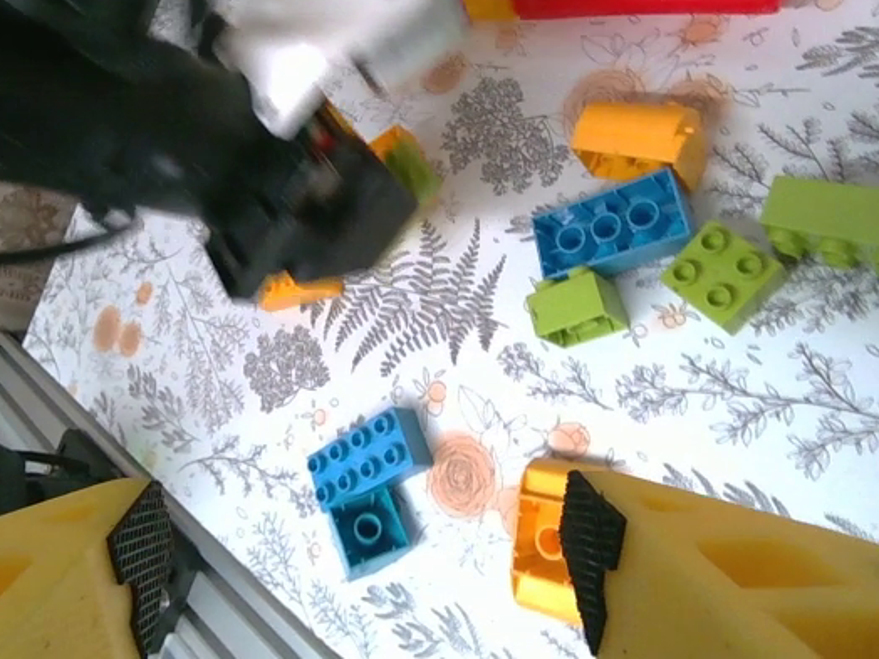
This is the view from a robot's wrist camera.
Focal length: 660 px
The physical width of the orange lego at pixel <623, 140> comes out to 3.2 cm.
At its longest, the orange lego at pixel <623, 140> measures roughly 5.5 cm.
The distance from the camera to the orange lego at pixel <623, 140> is 27.6 cm.
